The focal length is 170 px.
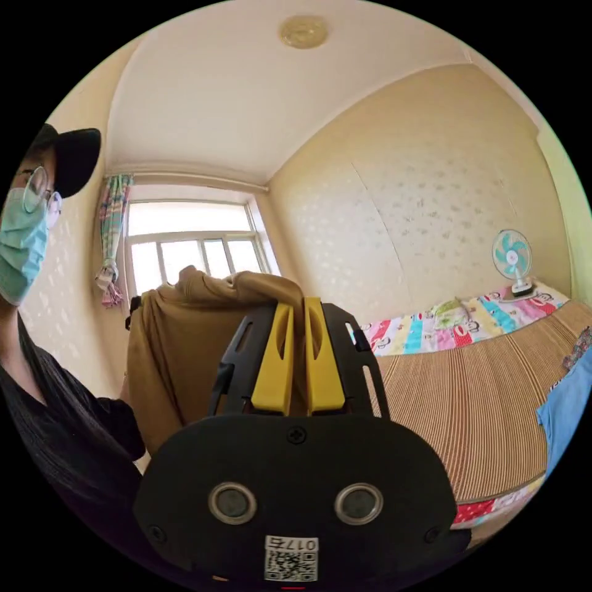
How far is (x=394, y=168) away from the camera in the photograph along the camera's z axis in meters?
1.210

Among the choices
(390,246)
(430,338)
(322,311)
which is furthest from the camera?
(390,246)

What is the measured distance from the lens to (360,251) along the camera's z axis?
5.681ft

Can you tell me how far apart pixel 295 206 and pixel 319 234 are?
535mm

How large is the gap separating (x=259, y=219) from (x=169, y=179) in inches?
53.98

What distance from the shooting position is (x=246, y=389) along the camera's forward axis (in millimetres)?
63

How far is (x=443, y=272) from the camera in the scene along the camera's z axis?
1218 millimetres

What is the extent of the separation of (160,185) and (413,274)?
10.205 feet

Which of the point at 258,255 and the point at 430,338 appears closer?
the point at 430,338

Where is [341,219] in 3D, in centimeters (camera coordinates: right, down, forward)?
(52.1, -94.1, 175.7)

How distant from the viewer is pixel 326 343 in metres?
0.084

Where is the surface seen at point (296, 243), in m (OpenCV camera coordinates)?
(0.019, -0.809, 2.239)

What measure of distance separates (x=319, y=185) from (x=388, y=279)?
1.370 meters

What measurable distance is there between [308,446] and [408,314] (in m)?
1.889

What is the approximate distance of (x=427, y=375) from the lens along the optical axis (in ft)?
2.101

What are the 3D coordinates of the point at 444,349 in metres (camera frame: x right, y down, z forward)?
(0.856, 0.267, 0.744)

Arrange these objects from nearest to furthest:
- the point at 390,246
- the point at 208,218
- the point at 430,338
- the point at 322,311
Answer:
the point at 322,311, the point at 430,338, the point at 390,246, the point at 208,218

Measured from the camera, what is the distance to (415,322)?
1.300 meters

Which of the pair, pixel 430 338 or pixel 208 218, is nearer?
pixel 430 338

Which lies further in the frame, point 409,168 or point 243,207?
point 243,207

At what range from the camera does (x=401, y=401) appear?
57.4 centimetres

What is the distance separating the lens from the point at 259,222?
2.256 metres

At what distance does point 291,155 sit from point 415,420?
114.44 inches
